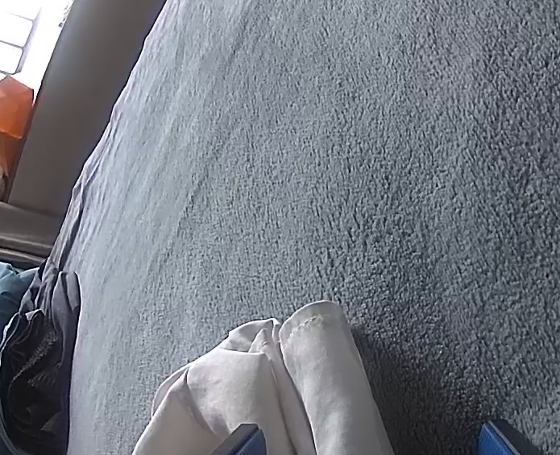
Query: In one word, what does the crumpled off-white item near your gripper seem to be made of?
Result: Fabric
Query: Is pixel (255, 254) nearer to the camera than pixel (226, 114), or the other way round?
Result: pixel (255, 254)
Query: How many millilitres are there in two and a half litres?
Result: There are 2,500 millilitres in two and a half litres.
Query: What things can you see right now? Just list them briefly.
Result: Grey fuzzy surface, off-white cloth, dark fabric, orange object, blue gripper tips
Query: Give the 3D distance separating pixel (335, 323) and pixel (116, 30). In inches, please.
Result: approximately 59.5 inches
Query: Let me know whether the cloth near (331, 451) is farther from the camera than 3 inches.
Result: yep
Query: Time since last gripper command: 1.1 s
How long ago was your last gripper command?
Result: My last gripper command was 1.1 seconds ago.
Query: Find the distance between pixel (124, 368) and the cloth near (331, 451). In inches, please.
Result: approximately 12.4 inches
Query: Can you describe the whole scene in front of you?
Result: I'm looking across a wide grey, fuzzy surface, with a crumpled off-white piece of fabric near the bottom and the blue tips of my gripper at the lower edge. On the left there is a pile of dark and bluish fabric, with something orange above it. A bright window-like area shows in the top left corner.
